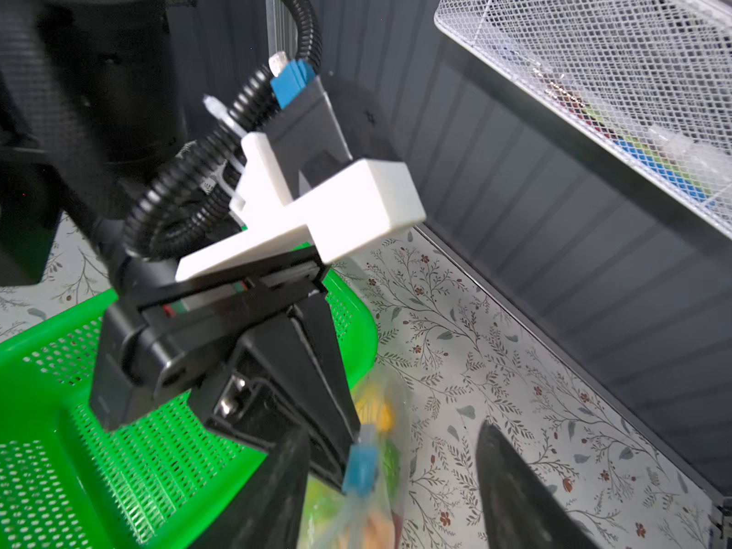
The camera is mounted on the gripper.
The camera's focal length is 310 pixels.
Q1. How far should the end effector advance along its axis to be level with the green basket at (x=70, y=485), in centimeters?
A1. 13.4 cm ahead.

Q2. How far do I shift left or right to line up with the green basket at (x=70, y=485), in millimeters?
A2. Something like 338 mm to the left.

